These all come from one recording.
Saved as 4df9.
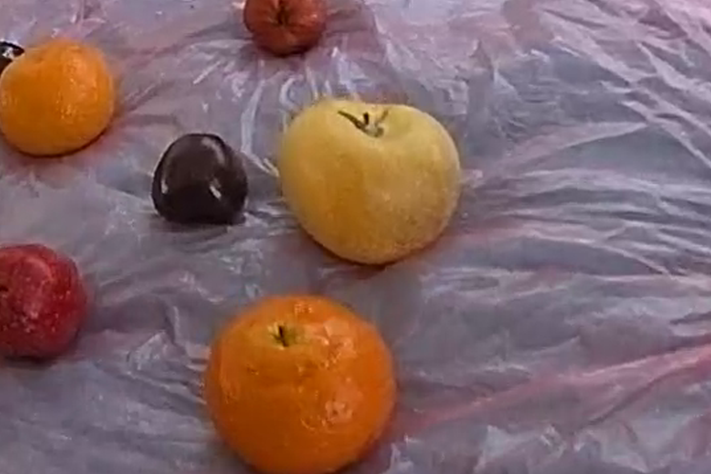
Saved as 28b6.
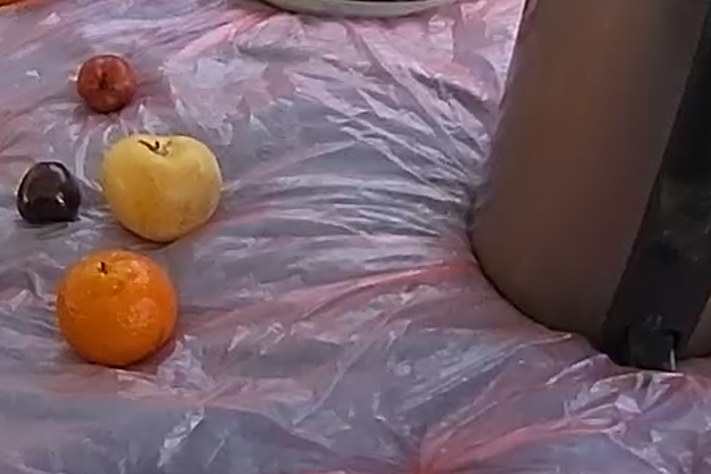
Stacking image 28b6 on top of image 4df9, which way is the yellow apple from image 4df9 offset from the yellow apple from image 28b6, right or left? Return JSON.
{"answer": "right"}
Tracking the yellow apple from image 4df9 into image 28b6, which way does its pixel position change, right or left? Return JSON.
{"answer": "left"}
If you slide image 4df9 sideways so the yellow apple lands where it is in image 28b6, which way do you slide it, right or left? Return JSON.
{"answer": "left"}
